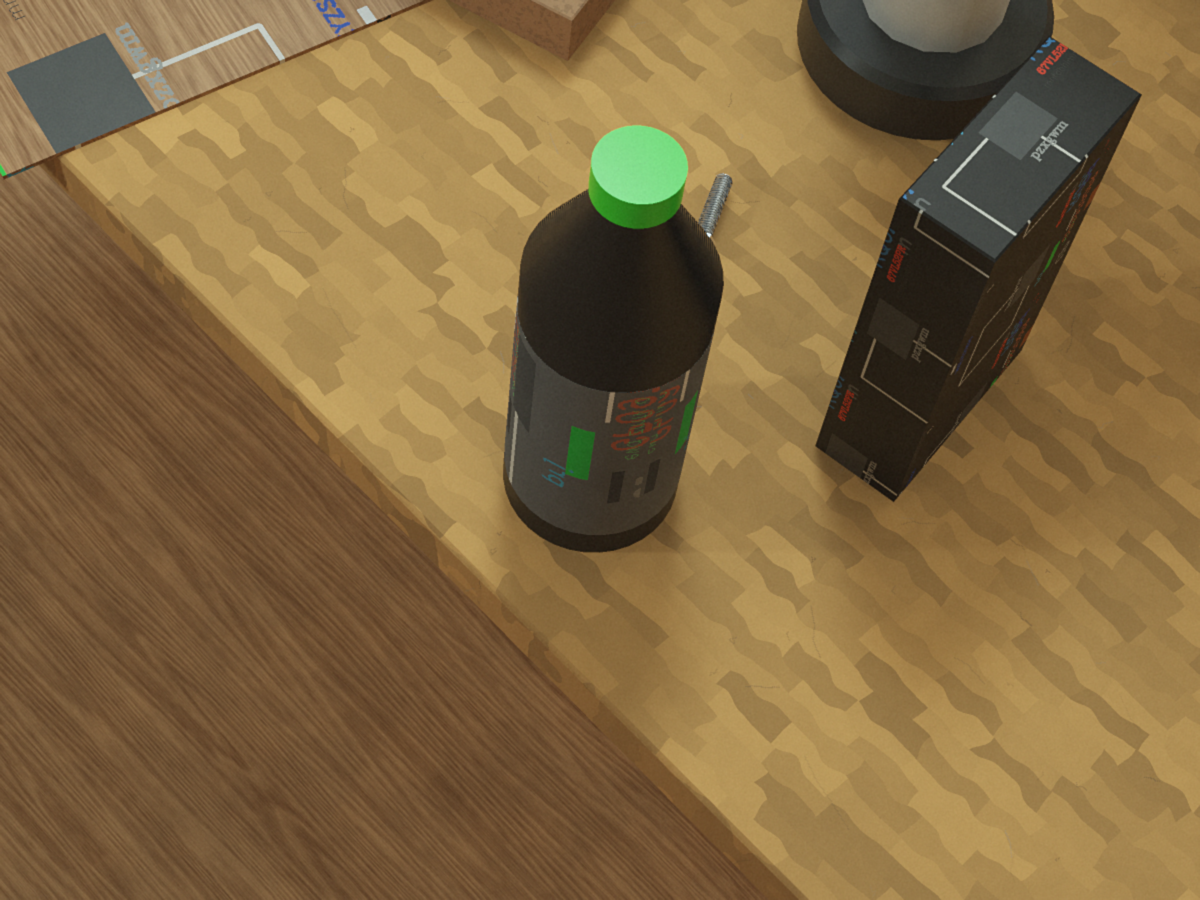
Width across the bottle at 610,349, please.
The bottle at 610,349 has a width of 2.6 inches.
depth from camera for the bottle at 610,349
From the viewpoint of this photo, the bottle at 610,349 is 27.8 inches away.
